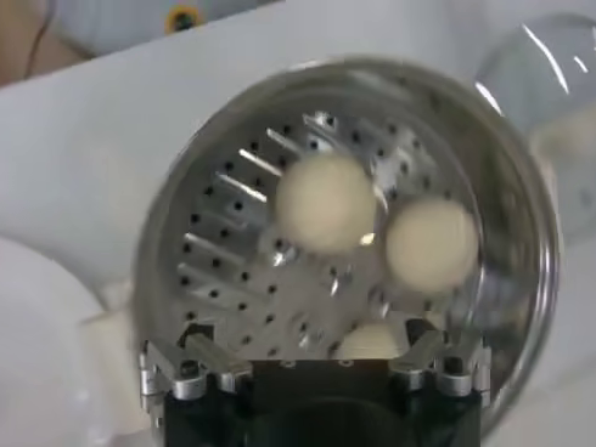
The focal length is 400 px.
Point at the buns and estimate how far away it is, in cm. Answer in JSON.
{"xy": [325, 201], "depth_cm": 28.1}
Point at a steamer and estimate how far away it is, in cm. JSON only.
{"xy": [530, 244], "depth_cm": 30.6}
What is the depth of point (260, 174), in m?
0.308
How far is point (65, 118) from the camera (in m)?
0.400
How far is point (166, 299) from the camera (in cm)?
30.6
